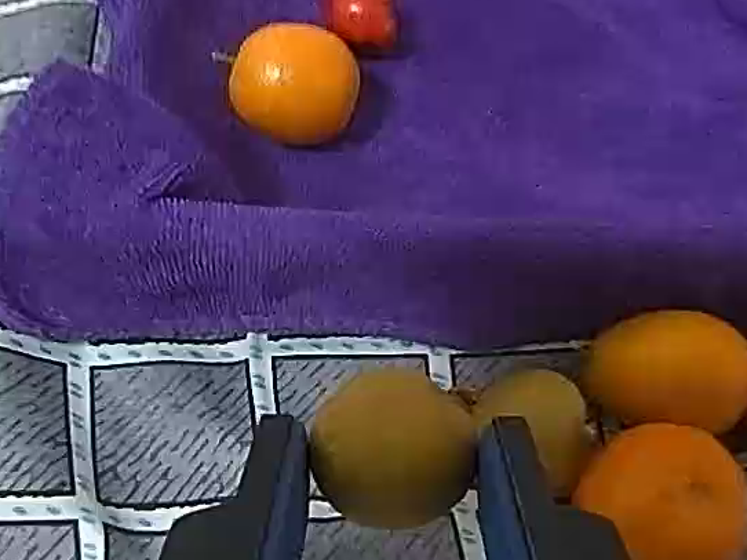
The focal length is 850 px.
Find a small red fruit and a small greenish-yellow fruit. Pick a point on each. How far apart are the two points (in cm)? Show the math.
Small red fruit: pixel (361, 6), depth ≈ 23.6 cm
Small greenish-yellow fruit: pixel (392, 442), depth ≈ 11.8 cm
Gap in the image plane ≈ 9.4 cm
Depth gap = 23.6 - 11.8 = 11.8 cm
Straight-line distance = sqrt(gap in the image plane^2 + depth gap^2) = sqrt(9.4^2 + 11.8^2) = 15.1 cm
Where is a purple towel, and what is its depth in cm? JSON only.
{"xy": [598, 124], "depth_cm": 25.5}
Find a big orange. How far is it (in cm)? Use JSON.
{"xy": [667, 486], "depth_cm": 16.2}
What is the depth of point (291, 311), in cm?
18.6
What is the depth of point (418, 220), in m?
0.178
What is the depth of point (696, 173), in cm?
25.1
